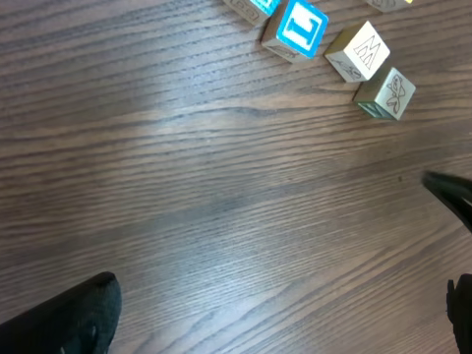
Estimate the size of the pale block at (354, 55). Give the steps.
True size ≈ 3.8 cm
Edges: (337, 70), (379, 35)
Size in pixels = √((379 - 337)² + (70 - 35)²) = 55 px
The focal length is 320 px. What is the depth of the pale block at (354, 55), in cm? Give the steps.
Distance = focal length · true size / size in pixels = 320 · 3.8 / 55 = 22.1 cm
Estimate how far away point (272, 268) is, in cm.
27.4
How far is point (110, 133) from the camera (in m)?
0.205
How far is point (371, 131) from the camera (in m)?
0.282
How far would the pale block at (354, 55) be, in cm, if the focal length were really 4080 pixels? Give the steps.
Distance = focal length · true size / size in pixels = 4080 · 3.8 / 55 = 281.9 cm
